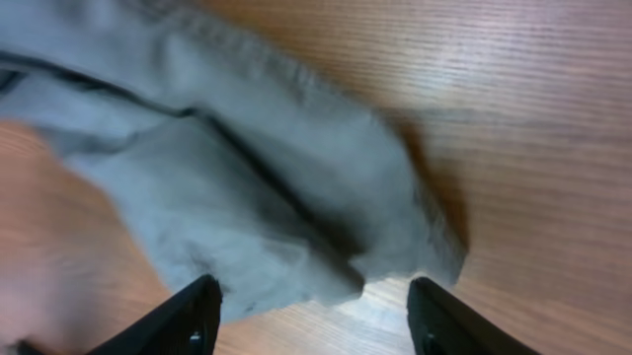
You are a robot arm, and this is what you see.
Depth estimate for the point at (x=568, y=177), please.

20.5 cm

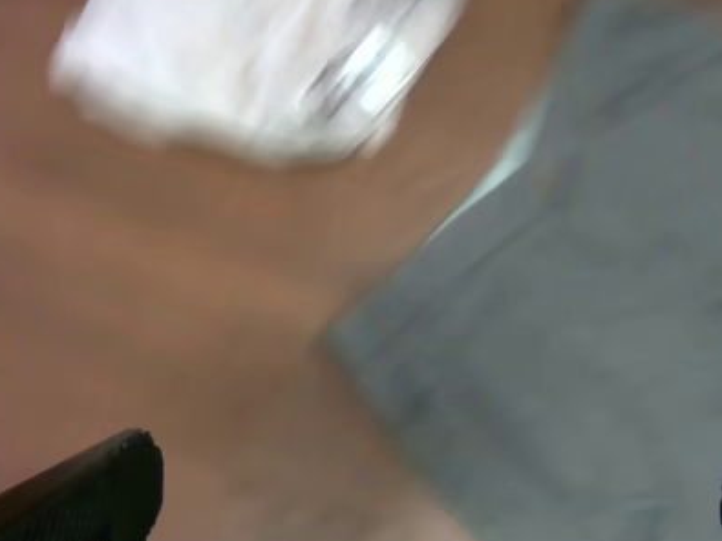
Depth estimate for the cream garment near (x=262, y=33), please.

48.6 cm

